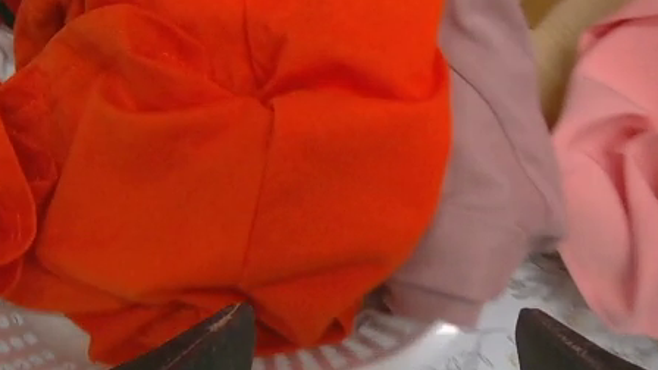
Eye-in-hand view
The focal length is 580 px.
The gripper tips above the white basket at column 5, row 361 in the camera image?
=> Yes
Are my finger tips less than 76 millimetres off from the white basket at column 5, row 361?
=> No
